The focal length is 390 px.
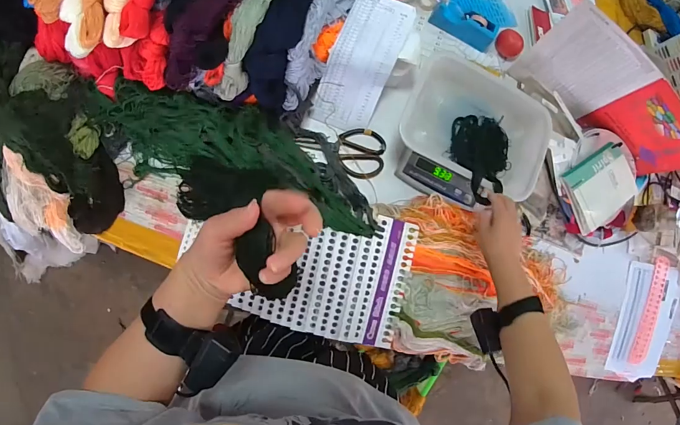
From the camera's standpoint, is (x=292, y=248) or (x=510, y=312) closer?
(x=292, y=248)

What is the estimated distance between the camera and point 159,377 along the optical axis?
0.323 metres

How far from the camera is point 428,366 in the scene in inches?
46.59

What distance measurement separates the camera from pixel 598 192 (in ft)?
2.307

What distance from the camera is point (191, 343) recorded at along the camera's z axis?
1.091 ft

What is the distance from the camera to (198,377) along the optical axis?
329 mm

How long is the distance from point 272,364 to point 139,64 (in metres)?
0.560

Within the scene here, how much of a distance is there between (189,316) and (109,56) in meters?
0.536

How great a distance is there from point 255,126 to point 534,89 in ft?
2.080

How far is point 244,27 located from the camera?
0.547 metres

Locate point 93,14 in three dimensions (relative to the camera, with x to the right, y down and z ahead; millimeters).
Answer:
(-407, -329, 478)

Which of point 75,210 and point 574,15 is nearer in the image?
point 574,15

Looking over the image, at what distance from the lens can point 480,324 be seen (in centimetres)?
52.0

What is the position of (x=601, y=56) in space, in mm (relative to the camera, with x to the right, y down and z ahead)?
(538, -312, 601)

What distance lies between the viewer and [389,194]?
2.538 feet

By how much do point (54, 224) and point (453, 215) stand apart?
861 millimetres

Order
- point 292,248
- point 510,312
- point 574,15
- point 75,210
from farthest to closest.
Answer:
point 75,210, point 574,15, point 510,312, point 292,248

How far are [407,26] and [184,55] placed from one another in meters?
0.404

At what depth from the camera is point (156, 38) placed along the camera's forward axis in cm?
54.6

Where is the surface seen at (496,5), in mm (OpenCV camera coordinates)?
(397, -513, 801)

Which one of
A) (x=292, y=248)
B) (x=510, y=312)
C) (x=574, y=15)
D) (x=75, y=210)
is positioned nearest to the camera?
(x=292, y=248)

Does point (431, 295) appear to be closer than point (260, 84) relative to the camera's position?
No

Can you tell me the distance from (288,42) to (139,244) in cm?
51.0
